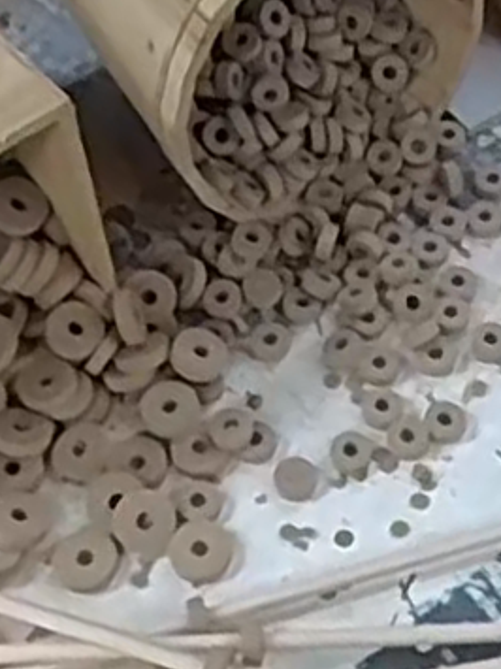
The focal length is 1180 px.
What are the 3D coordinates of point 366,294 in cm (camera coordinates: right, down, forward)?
(7.5, -2.6, 75.9)

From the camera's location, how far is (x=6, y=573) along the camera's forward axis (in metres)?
0.674

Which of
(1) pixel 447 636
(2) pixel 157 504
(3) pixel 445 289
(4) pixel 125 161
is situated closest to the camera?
(1) pixel 447 636

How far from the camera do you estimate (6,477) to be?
70.4 centimetres

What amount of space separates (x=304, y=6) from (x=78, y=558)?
1.266 feet

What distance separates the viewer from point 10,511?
69.1 cm

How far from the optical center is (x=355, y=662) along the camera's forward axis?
24.96 inches

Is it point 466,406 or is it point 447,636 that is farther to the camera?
point 466,406

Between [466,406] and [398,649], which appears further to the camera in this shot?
[466,406]

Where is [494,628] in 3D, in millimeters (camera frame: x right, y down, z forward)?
(130, 156, 622)

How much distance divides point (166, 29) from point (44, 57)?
0.280 metres

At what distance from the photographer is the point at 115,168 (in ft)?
2.764

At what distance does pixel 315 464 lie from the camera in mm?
702

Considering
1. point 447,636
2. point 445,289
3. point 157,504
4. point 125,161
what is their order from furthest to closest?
point 125,161 > point 445,289 > point 157,504 > point 447,636

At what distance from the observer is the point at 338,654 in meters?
0.637

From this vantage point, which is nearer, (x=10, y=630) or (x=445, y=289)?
(x=10, y=630)

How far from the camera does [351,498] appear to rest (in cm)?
69.1

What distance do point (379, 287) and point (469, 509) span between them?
16.2cm

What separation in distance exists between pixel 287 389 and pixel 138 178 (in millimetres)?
203

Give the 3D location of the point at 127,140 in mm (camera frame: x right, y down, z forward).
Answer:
(-87, -138, 839)

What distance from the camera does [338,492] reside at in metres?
0.694

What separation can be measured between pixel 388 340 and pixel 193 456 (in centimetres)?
14.4

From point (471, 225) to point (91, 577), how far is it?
1.103ft
